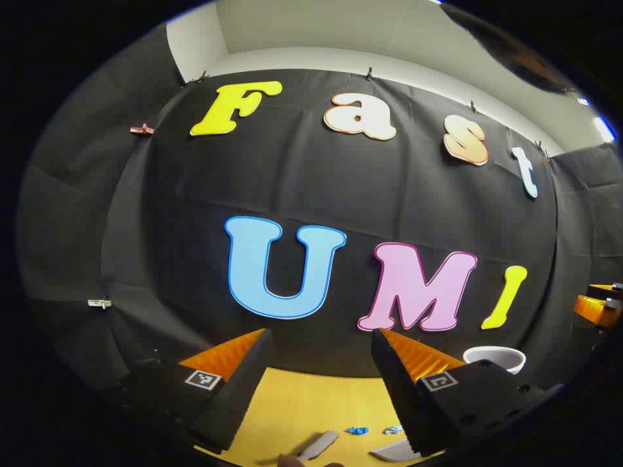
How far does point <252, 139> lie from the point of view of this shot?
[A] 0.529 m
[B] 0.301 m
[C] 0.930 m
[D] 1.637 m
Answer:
[A] 0.529 m
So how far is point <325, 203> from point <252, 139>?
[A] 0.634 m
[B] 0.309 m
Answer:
[B] 0.309 m
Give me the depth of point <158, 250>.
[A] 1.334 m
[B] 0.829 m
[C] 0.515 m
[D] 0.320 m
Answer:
[C] 0.515 m
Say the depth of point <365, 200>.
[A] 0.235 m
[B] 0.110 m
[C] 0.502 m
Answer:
[C] 0.502 m
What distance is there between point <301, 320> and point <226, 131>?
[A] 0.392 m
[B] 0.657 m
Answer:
[B] 0.657 m
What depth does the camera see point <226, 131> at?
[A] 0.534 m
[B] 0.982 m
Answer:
[A] 0.534 m
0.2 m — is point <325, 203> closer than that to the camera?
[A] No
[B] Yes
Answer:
[A] No
